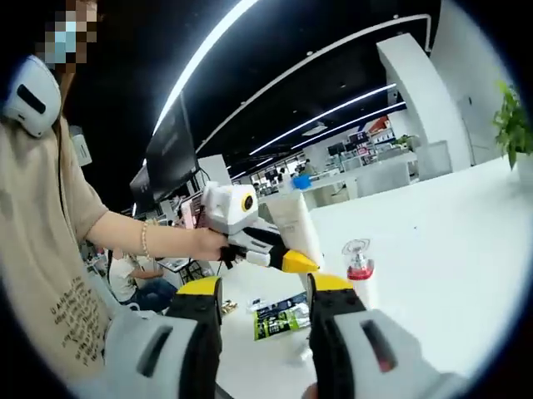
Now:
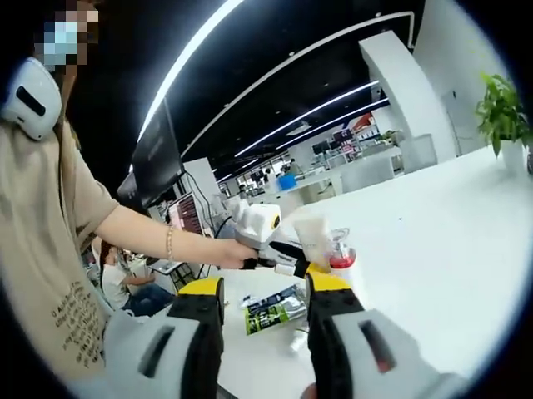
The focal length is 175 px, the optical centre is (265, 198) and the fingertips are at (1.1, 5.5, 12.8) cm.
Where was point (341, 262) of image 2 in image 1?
[360, 273]
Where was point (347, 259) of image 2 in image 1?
[366, 271]
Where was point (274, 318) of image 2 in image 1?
[283, 324]
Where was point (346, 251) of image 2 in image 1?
[365, 263]
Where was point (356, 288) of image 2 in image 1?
[372, 299]
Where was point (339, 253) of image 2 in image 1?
[358, 264]
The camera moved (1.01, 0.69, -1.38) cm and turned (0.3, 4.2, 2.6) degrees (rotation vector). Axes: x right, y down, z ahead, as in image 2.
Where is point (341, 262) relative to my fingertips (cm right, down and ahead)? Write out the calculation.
Match in image 1: (360, 273)
Lens distortion: too large to triangulate
Estimated depth ≈ 22.2 cm
Right of the camera ≈ 11.0 cm
Down from the camera ≈ 9.1 cm
From the fingertips = (right, down, depth) − fingertips = (11.0, 9.1, 22.2) − (1.1, 5.5, 12.8) = (9.9, 3.6, 9.4) cm
If I closed now, would that point be between the fingertips? no
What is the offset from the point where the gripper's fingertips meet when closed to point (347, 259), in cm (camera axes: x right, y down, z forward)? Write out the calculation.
Match in image 1: (366, 271)
Lens distortion: too large to triangulate
Estimated depth ≈ 21.9 cm
Right of the camera ≈ 11.8 cm
Down from the camera ≈ 8.7 cm
From the fingertips = (right, down, depth) − fingertips = (11.8, 8.7, 21.9) − (1.1, 5.5, 12.8) = (10.7, 3.2, 9.1) cm
If I closed now, would that point be between the fingertips? no
